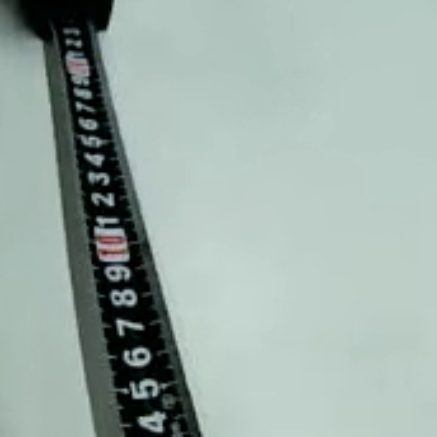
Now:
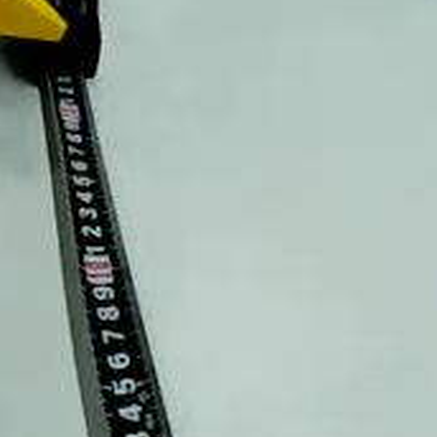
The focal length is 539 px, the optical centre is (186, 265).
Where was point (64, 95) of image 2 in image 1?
[72, 48]
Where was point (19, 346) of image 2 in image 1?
[17, 330]
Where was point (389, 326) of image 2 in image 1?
out of view
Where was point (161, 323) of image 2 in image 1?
[185, 312]
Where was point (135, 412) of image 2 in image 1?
[159, 422]
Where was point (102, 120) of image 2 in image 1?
[116, 76]
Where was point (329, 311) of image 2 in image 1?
[377, 295]
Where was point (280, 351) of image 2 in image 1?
[325, 341]
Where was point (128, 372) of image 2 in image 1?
[148, 371]
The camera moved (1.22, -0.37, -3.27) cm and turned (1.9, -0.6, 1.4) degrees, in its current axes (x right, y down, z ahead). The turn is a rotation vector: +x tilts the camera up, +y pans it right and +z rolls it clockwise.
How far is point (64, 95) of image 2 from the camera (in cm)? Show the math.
In image 1: (72, 48)
Lens distortion: too large to triangulate
Depth by eye: about 26.6 cm
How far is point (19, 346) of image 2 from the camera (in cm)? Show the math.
In image 1: (17, 330)
Lens distortion: too large to triangulate
Depth by eye: about 19.8 cm
